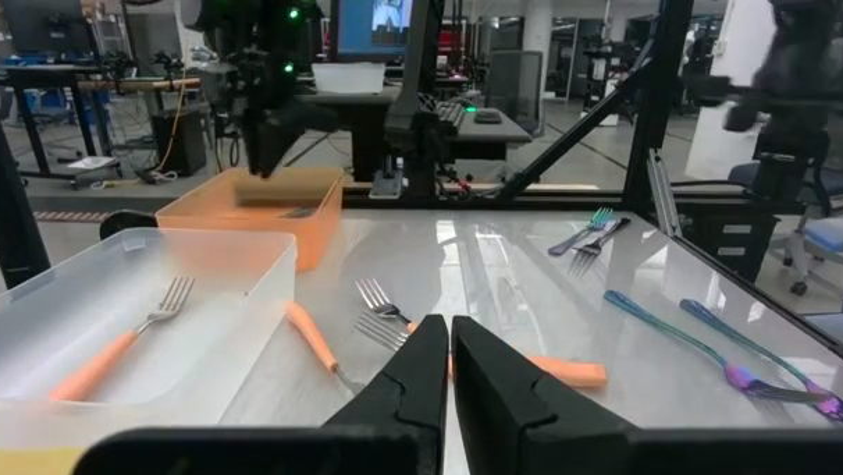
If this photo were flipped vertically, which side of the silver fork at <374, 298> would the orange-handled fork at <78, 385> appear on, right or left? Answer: Left
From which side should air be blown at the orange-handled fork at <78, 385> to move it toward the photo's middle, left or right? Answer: Left
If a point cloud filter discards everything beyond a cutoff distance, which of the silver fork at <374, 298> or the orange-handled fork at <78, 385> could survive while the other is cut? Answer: The orange-handled fork
